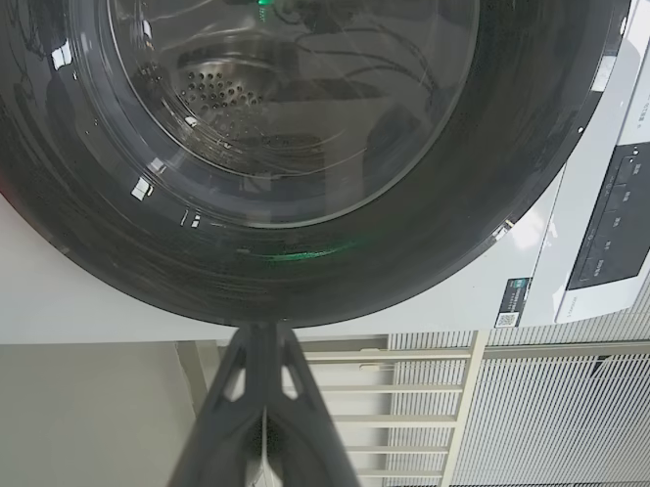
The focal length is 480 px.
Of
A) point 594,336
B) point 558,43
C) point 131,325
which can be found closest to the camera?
point 558,43

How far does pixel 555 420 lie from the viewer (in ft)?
5.92

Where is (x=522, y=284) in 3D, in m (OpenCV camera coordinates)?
(0.196, 0.042, 0.503)

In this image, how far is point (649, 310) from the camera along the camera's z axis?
5.148 ft

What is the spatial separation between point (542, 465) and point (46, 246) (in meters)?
2.06

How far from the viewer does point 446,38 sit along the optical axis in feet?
1.25

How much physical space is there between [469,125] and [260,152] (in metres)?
0.18

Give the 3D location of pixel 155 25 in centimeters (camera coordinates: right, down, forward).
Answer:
(-14.0, -18.2, 38.8)

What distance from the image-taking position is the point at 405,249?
42.4 cm

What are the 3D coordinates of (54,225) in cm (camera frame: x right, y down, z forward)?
(-22.4, -1.5, 37.4)

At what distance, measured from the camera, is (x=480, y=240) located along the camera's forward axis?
41.4 centimetres

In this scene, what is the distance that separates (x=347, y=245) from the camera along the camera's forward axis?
42.7 centimetres

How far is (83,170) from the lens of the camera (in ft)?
1.24

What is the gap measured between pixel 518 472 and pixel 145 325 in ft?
6.29

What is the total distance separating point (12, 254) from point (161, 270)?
159 mm

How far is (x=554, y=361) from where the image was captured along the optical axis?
1670 millimetres

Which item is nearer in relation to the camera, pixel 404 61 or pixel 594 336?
pixel 404 61

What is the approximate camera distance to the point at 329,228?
0.43m

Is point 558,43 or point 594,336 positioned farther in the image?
point 594,336

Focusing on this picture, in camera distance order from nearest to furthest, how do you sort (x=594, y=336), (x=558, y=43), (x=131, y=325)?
(x=558, y=43) → (x=131, y=325) → (x=594, y=336)

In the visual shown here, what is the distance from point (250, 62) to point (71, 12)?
146mm

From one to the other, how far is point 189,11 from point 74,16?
9.1 cm
